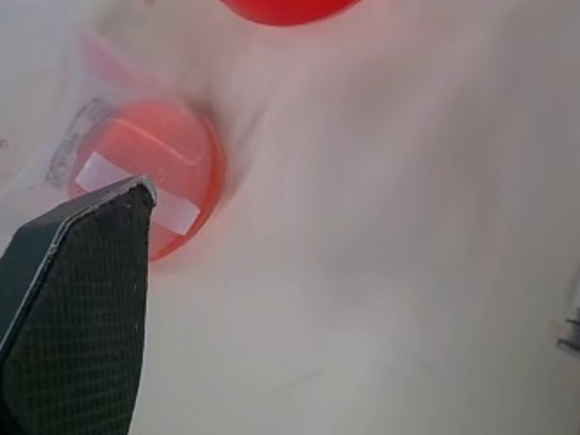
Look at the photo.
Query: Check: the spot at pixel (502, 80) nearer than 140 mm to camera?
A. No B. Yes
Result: A
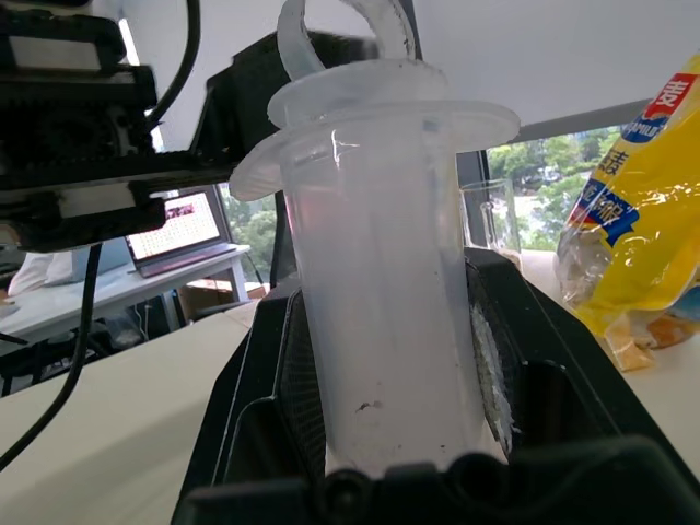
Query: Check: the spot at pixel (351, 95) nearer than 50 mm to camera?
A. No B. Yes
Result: A
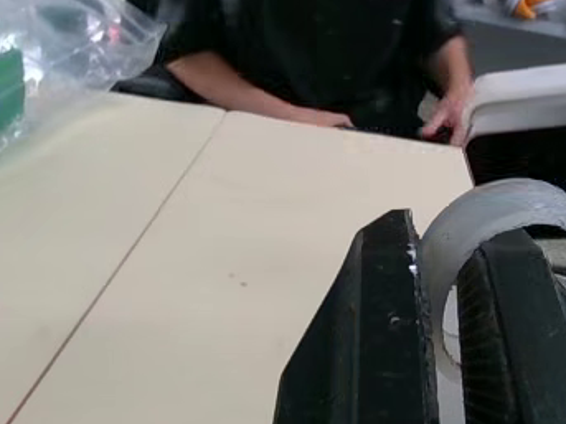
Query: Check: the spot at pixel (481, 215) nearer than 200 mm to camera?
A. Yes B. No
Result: A
